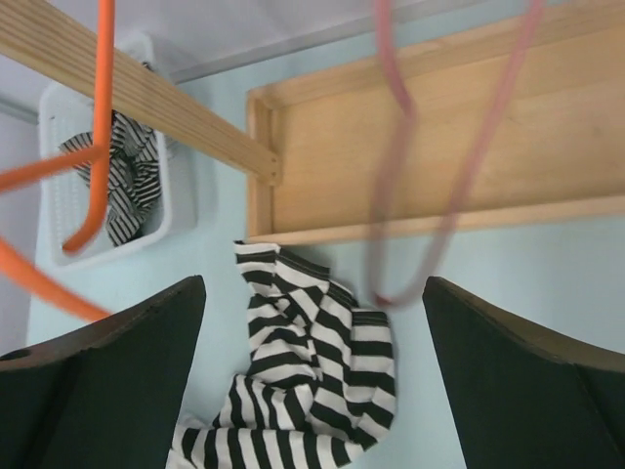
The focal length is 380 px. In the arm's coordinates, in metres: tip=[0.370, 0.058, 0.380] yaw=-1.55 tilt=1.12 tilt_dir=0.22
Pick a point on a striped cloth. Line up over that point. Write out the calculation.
Striped cloth: pixel (311, 405)
Going straight down, the gripper lands at: (430, 299)
Gap right in the picture ≈ -0.157 m
Gap up in the picture ≈ -0.134 m
Picture right, in the arm's axes = (cos(yaw), sin(yaw)) = (cos(-1.55), sin(-1.55)) = (0.021, -1.000)
Picture up, in the arm's axes = (-sin(yaw), cos(yaw)) = (1.000, 0.021)
Move = gap right · picture right + gap up · picture up = -0.157 · (0.021, -1.000) + (-0.134) · (1.000, 0.021) = (-0.137, 0.154) m
Target = tip + move = (0.370, 0.058) + (-0.137, 0.154) = (0.233, 0.212) m
Distance to move = √((-0.137)² + 0.154²) = 0.206 m
Lined up before the move (within 0.02 m)? 0.206 ≥ 0.02, so no
